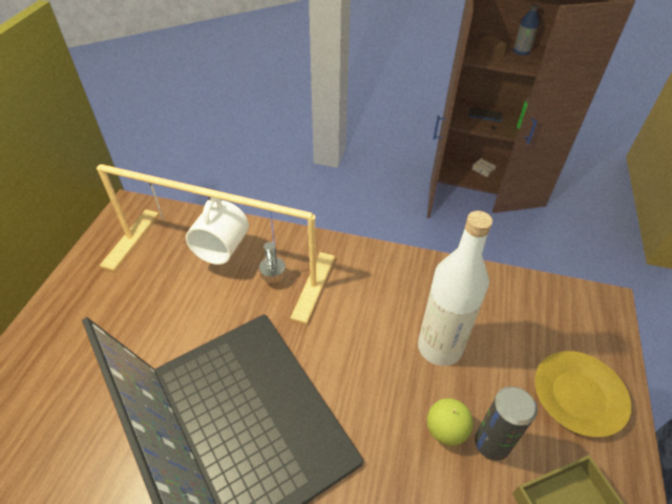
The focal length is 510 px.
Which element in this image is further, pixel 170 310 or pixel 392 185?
pixel 392 185

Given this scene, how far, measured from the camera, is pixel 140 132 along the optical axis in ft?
8.824

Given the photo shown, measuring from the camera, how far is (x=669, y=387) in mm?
1751

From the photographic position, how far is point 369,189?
2411 millimetres

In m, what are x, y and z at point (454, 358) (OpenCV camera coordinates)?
(0.191, 0.173, 0.827)

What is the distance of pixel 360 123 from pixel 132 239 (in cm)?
196.1

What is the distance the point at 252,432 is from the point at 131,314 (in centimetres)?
32.1

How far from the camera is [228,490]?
69.6cm

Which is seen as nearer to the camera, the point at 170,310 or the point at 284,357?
the point at 284,357

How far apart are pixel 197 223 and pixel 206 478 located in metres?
0.403

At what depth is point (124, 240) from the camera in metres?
1.001

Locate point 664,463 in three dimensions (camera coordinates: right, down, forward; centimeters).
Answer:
(79.4, 51.2, 123.6)

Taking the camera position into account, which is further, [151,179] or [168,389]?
[151,179]

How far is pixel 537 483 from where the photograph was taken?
2.304ft

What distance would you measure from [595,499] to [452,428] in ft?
0.711

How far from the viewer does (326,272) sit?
953mm

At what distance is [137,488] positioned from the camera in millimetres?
709
